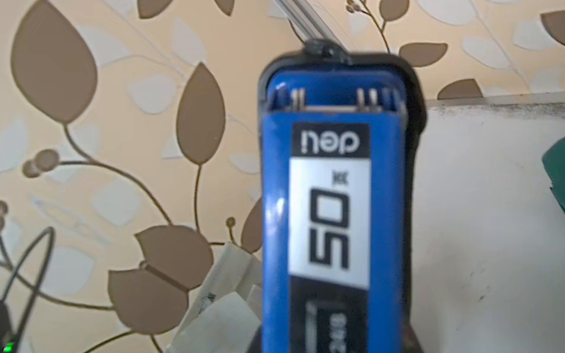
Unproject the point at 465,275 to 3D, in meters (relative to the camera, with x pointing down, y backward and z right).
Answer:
(0.110, -0.483, 0.223)

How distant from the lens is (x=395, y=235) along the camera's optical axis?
0.082 m

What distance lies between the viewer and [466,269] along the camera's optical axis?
484mm

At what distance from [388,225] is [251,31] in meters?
0.666

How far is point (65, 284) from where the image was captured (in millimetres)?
594

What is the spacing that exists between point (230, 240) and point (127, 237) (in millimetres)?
163

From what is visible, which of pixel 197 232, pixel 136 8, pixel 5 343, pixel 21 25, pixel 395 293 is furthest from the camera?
pixel 197 232

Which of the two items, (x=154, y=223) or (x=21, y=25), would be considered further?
(x=154, y=223)

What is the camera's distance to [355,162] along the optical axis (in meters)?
0.081

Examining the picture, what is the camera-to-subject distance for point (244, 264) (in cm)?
39.7

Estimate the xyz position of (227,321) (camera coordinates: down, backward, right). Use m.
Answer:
(0.116, -0.380, -0.045)

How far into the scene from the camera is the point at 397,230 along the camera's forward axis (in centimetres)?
8.2

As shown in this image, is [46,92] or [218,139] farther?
[218,139]

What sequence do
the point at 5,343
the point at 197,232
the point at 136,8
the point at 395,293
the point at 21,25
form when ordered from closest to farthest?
1. the point at 395,293
2. the point at 5,343
3. the point at 21,25
4. the point at 136,8
5. the point at 197,232

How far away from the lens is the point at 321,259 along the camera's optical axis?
0.282ft

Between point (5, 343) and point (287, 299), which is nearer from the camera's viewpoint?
point (287, 299)

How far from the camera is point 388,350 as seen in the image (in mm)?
86

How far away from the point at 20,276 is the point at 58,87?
230mm

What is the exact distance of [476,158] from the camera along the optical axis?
21.98 inches

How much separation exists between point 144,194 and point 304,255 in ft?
1.913

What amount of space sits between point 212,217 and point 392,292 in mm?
622

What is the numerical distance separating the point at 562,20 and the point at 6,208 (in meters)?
0.723

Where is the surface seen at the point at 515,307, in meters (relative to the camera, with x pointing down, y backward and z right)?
(0.129, -0.422, 0.248)
